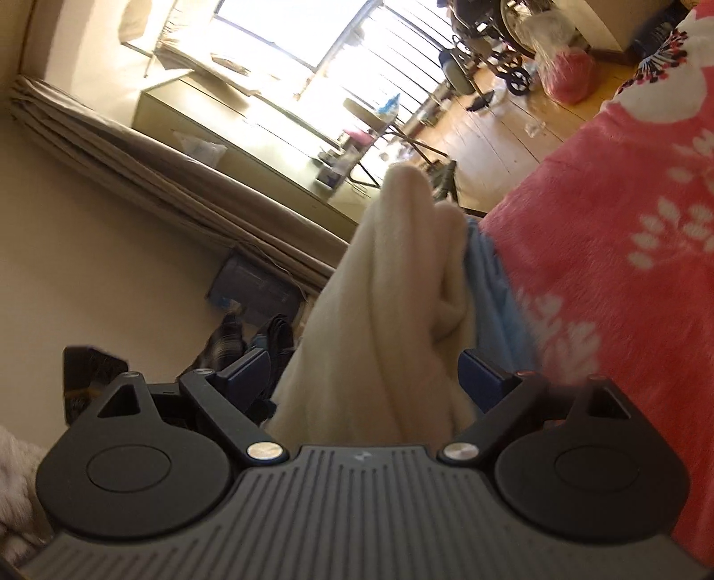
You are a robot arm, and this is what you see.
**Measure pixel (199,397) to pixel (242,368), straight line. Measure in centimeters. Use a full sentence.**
Measured point to point, pixel (199,397) and pixel (242,368) are 3.5 cm apart.

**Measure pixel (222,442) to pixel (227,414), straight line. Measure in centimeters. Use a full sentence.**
Measured point to point, pixel (222,442) and pixel (227,414) are 1.0 cm apart.

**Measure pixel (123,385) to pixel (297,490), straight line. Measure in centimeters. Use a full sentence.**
Measured point to point, pixel (123,385) and pixel (297,490) are 6.2 cm apart.

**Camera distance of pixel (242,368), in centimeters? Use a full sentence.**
From the viewpoint of this photo, pixel (242,368) is 11.1 cm away.

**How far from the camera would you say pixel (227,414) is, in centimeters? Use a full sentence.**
Along the camera's viewing axis, pixel (227,414) is 7.1 cm out.

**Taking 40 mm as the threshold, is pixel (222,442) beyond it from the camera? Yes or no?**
yes

